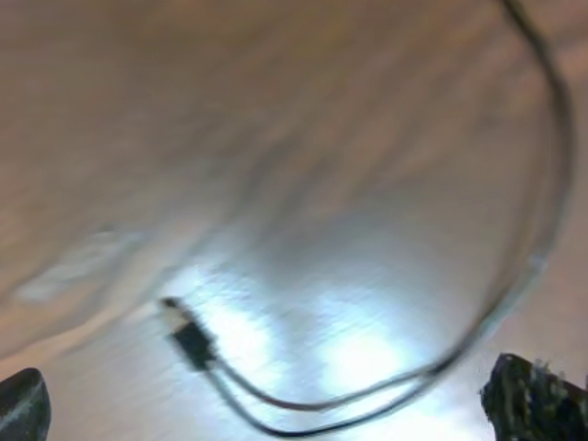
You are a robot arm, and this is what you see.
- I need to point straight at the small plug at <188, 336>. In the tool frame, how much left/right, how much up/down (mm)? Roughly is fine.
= left by 40, then down by 85
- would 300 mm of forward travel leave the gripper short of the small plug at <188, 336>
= no
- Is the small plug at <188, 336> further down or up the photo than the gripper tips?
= up
